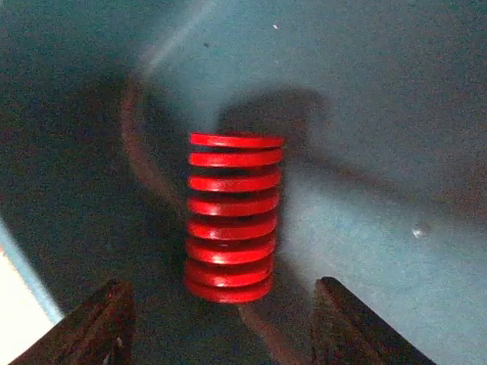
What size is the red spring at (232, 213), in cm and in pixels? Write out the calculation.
Physical span ≈ 5.1 cm
Endpoints: (228, 301), (236, 135)
Apparent span = √((236 - 228)² + (301 - 135)²) = 166 px
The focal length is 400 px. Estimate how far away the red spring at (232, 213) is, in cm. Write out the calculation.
Depth = focal length · physical span / apparent span = 400 · 5.1 / 166 = 12.3 cm
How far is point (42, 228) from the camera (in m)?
0.106
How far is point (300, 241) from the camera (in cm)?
14.0
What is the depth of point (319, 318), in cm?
9.1
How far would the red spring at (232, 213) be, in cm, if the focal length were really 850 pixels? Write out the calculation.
Depth = focal length · physical span / apparent span = 850 · 5.1 / 166 = 26.1 cm
